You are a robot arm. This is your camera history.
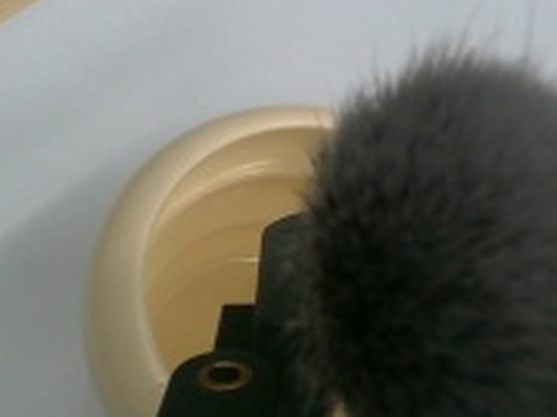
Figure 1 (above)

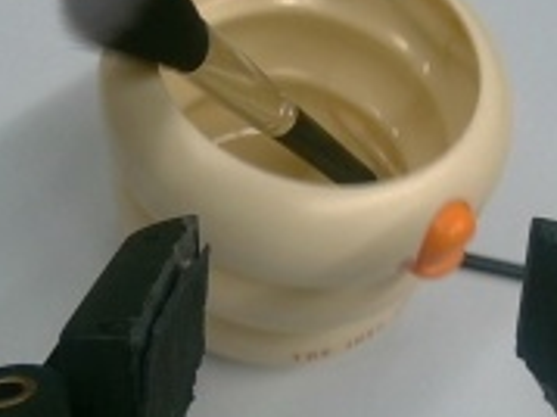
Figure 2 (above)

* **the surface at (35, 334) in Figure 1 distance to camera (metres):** 0.224
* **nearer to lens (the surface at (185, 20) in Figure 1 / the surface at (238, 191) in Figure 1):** surface at (238, 191) in Figure 1
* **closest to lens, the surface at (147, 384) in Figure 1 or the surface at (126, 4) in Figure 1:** surface at (147, 384) in Figure 1
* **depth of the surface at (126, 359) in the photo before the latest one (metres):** 0.131
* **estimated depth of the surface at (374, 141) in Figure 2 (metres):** 0.203
